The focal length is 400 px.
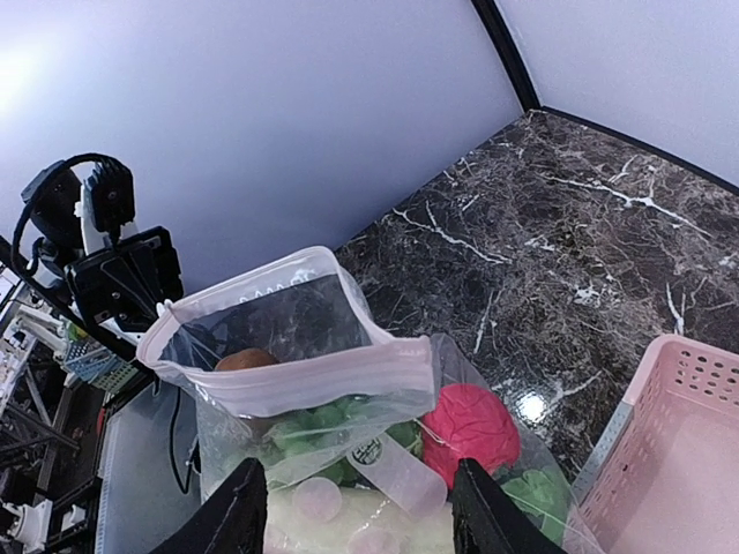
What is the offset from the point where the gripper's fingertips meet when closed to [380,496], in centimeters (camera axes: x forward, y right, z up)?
(9.1, 1.1, -6.2)

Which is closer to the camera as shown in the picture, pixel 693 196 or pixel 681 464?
pixel 681 464

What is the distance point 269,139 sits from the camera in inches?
24.81

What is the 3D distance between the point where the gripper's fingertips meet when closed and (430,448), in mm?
132

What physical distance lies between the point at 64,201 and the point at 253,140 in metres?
0.382

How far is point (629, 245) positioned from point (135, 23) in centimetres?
76.6

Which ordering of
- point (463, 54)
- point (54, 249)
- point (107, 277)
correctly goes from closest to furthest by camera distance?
point (107, 277)
point (54, 249)
point (463, 54)

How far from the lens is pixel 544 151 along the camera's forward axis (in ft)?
1.884

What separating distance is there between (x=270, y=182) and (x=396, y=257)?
0.257 meters

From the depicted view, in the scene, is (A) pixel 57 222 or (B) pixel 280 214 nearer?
(A) pixel 57 222

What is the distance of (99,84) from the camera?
500 millimetres

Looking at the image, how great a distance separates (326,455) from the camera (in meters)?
0.194

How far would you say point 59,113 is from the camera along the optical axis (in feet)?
1.630

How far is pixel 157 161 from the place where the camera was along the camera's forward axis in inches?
23.35

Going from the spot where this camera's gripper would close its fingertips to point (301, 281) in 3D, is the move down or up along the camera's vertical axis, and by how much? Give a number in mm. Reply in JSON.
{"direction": "up", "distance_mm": 50}

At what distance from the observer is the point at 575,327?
37.1 centimetres

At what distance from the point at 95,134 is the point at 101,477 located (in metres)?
0.734

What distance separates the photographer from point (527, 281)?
1.459ft

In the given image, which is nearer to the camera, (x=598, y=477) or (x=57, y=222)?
(x=598, y=477)

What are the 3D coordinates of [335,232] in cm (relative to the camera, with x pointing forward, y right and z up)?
(74.5, -4.4, 8.6)

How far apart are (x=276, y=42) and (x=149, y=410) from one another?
77.6 centimetres

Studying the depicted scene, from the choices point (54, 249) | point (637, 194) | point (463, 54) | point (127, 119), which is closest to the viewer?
point (54, 249)

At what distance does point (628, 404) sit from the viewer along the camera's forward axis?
0.728ft

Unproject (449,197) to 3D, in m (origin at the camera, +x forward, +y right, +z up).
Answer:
(0.639, 0.151, 0.133)

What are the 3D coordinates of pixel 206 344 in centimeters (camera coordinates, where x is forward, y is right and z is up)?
(25.2, -10.3, -4.5)

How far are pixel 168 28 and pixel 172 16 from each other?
2.0 cm

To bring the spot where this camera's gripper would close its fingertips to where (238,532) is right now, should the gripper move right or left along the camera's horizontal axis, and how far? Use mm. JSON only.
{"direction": "left", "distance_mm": 26}
